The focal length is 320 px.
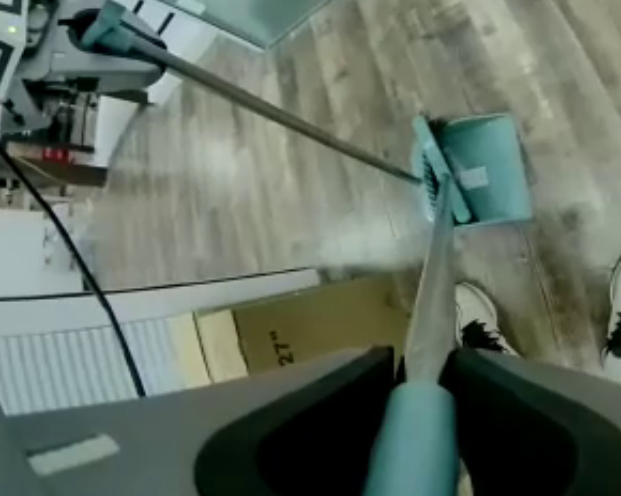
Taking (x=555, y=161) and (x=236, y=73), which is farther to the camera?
(x=236, y=73)

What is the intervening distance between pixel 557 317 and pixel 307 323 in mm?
508

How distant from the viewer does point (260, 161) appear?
3.971ft

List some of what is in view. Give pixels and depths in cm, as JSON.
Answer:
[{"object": "broom handle", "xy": [425, 298], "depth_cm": 13.0}]

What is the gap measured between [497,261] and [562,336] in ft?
0.713

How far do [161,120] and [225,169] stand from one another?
93.3 cm

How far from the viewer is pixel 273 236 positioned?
3.849 feet

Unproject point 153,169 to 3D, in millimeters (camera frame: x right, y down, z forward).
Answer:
(-1001, -451, 2035)

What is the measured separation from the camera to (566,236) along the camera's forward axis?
511mm

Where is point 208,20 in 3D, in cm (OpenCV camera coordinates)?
(-40.7, -76.1, 100.2)

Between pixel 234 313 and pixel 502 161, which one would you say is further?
pixel 502 161

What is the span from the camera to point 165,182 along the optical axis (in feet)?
6.142

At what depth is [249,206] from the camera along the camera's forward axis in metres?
1.267

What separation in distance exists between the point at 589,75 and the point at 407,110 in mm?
454

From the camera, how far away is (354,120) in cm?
88.4

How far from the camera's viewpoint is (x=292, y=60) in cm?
107.6

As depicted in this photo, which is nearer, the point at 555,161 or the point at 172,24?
the point at 555,161

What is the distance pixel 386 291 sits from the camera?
0.791 meters
